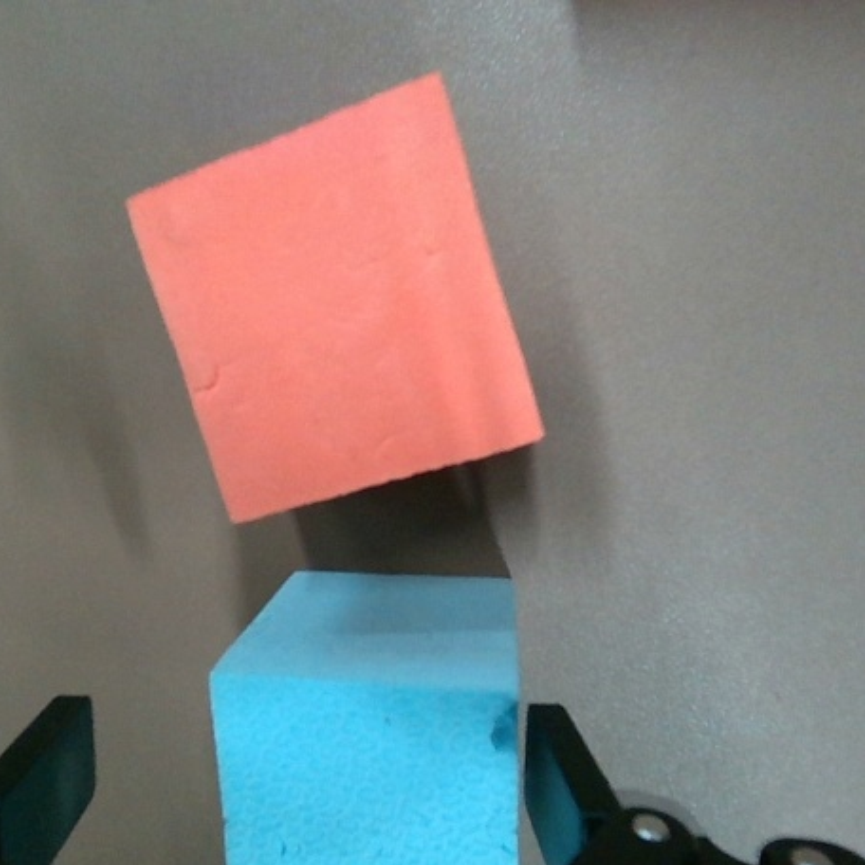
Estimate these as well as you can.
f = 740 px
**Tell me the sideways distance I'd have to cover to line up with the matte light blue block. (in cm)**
right: 1.2

